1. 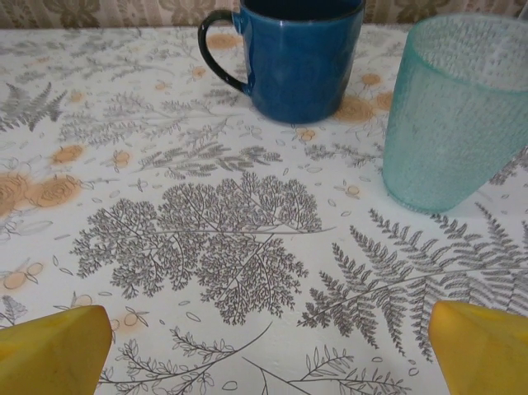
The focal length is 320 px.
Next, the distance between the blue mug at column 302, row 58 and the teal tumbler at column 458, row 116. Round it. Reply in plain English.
Best guess: 4 inches.
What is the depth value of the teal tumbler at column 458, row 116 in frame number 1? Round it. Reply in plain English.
It's about 6 inches away.
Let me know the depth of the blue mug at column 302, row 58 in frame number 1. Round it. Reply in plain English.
It's about 9 inches away.
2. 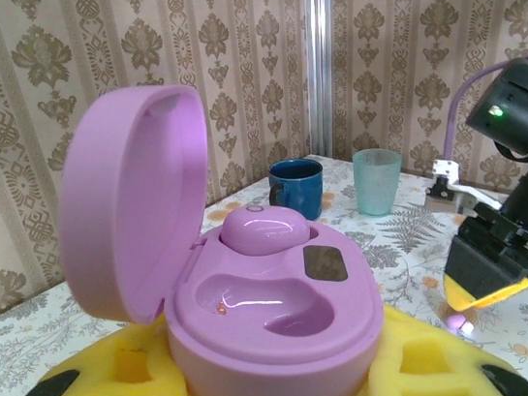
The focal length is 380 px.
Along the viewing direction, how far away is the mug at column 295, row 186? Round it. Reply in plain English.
23 inches from the camera.
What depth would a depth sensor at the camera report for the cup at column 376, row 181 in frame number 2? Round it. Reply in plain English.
Somewhere near 23 inches.
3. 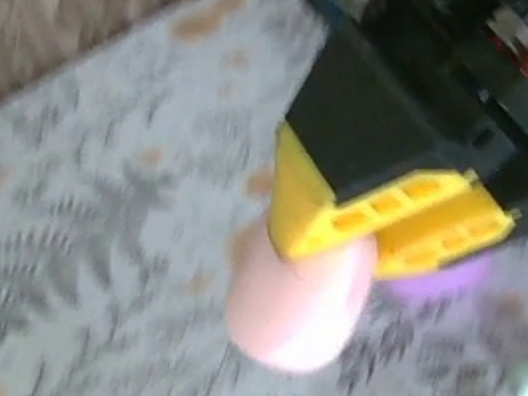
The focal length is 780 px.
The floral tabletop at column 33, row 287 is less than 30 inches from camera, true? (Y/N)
Y
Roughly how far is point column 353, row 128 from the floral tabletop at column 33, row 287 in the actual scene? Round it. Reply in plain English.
Roughly 11 inches.
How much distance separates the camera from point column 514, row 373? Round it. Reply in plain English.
About 12 inches.
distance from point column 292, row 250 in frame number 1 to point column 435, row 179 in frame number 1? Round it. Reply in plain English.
About 4 inches, straight-line.
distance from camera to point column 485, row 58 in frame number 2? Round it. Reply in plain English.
I'd say 25 inches.
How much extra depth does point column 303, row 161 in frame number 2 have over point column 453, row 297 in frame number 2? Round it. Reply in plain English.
That's about 12 inches.
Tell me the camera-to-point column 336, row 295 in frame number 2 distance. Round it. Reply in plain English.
Somewhere near 3 inches.
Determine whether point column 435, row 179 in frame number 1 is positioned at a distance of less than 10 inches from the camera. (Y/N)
Y
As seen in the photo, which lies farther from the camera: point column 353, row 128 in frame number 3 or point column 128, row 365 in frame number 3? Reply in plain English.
Point column 128, row 365 in frame number 3 is further away.
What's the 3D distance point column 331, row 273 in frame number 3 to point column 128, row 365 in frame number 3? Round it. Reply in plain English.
It's about 7 inches.
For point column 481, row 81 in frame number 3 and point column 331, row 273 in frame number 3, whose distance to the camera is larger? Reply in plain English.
Farther: point column 331, row 273 in frame number 3
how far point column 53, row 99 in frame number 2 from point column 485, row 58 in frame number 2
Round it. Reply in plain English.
27 inches
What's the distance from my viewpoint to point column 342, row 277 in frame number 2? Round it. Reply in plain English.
Point column 342, row 277 in frame number 2 sits about 3 inches away.
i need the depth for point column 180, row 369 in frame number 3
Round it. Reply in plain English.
It's about 14 inches away.
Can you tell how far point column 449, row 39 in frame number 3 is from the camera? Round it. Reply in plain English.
The depth is 8 inches.
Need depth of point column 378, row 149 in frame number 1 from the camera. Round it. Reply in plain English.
I'd estimate 10 inches.
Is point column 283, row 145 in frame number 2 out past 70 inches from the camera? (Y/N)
N
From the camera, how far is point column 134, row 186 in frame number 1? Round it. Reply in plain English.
Roughly 9 inches from the viewpoint.
